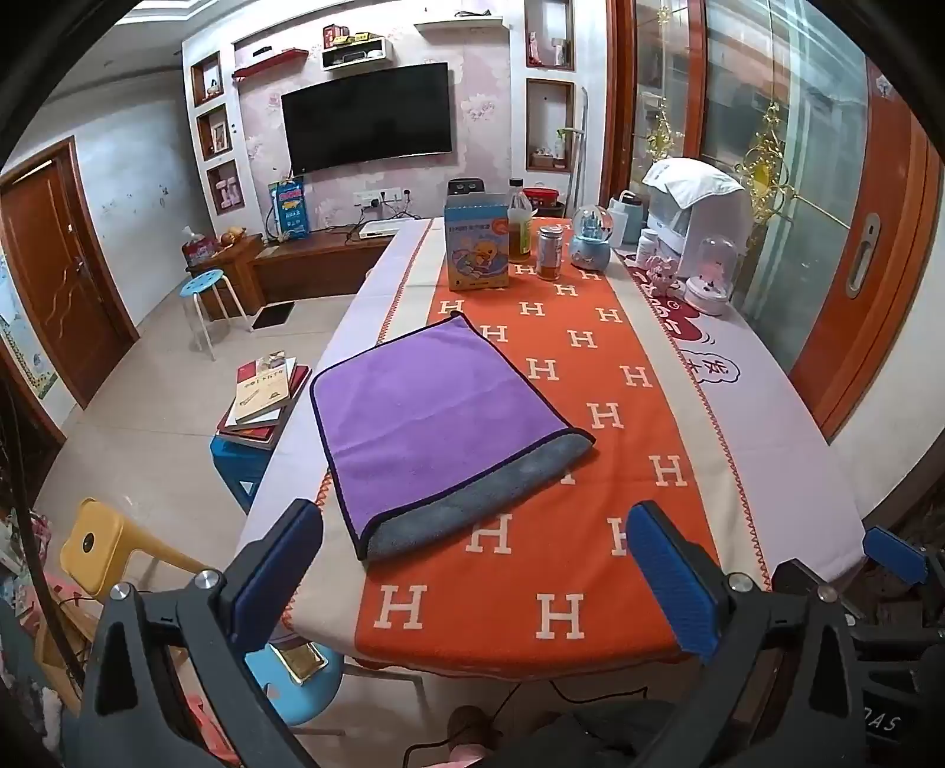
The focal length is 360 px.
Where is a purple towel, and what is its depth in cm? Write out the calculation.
Pixel: (426, 414)
Edge pixels: (332, 477), (535, 387)
Size in the image = √((535 − 332)² + (477 − 387)²) = 222 px
Physical size ≈ 29.4 cm
Depth = focal length × physical size ÷ size in the image = 360 × 29.4 ÷ 222 = 47.7 cm
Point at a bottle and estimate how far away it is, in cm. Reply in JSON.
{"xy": [520, 222], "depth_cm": 74.2}
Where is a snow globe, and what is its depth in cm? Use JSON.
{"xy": [589, 240], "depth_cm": 74.0}
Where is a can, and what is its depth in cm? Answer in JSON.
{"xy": [551, 253], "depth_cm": 70.7}
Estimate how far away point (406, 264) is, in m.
0.835
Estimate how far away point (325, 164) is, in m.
1.918
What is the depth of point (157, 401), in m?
1.637
